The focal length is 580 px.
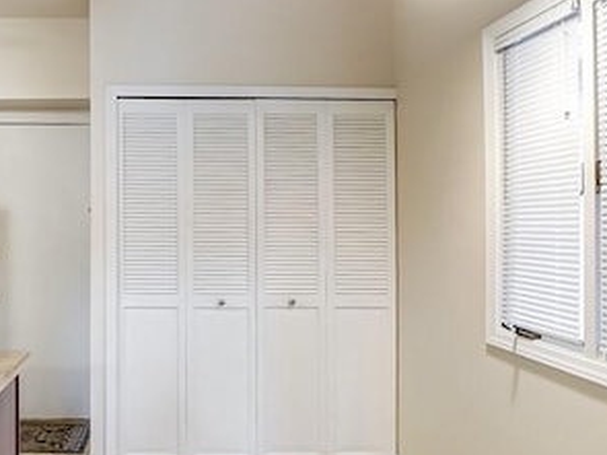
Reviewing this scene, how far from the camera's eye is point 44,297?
378 centimetres

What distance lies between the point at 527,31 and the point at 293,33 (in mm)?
1437

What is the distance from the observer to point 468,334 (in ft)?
8.78

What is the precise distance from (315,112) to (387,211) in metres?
0.68

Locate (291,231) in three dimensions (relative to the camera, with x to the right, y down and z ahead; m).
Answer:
(-0.09, 0.02, 3.28)

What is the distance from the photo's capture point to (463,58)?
2.68m

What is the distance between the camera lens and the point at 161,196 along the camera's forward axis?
311cm

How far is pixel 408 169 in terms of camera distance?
3.27 metres

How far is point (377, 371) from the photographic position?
341cm

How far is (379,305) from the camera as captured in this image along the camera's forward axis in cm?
340

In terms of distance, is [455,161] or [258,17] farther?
[258,17]

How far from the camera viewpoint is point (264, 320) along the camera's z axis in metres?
3.25

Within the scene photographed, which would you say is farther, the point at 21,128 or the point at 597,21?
the point at 21,128

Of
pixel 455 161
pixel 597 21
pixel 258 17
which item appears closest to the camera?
pixel 597 21

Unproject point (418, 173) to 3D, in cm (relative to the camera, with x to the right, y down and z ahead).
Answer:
(55, -27, 314)

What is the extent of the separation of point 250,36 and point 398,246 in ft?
4.70

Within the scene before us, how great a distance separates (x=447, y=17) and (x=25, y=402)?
3474 millimetres

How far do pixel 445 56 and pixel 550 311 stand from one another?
1.27m

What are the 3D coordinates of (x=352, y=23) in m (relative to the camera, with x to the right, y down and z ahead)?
(0.25, -1.16, 3.41)

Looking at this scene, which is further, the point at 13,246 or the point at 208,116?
the point at 13,246

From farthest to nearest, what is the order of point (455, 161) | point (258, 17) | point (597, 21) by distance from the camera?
point (258, 17), point (455, 161), point (597, 21)

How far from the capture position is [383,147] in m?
3.40

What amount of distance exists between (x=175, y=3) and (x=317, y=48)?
0.84 meters
